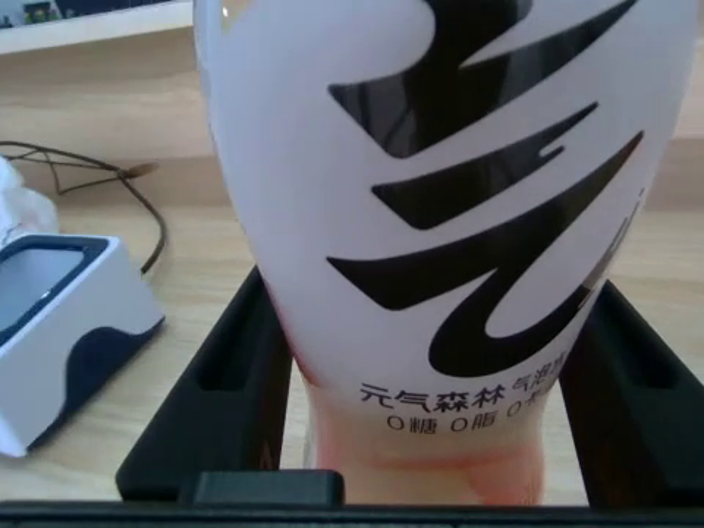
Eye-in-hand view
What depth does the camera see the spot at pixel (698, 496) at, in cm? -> Maybe 6.0 centimetres.
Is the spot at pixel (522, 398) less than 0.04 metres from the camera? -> No.
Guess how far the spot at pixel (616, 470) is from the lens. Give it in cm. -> I'd say 7.6 centimetres.
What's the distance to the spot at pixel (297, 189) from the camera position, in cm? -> Approximately 6.3 centimetres.
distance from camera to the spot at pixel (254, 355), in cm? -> About 9.1 centimetres from the camera.
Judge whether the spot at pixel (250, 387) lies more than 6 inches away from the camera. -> No.
